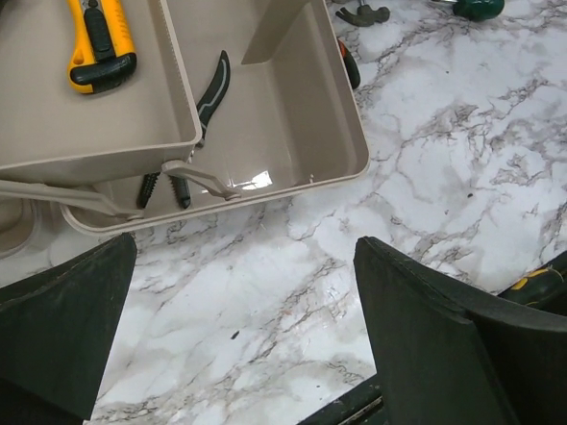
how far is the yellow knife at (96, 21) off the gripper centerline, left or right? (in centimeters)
Left by 8.7 centimeters
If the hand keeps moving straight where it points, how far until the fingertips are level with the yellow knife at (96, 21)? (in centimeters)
13.1 centimeters
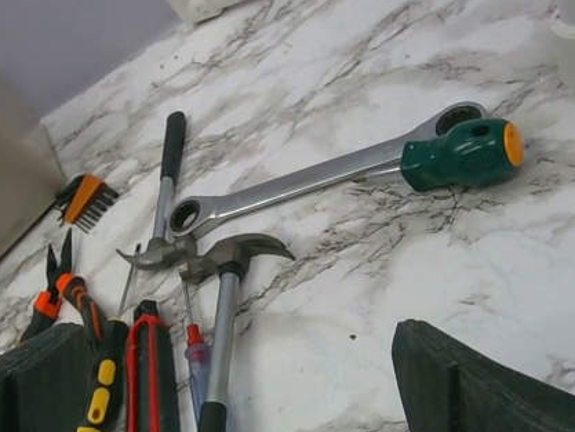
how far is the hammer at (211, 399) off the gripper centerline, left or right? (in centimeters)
Left by 2.1 centimeters
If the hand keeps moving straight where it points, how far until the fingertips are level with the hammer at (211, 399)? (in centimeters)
5.2 centimeters
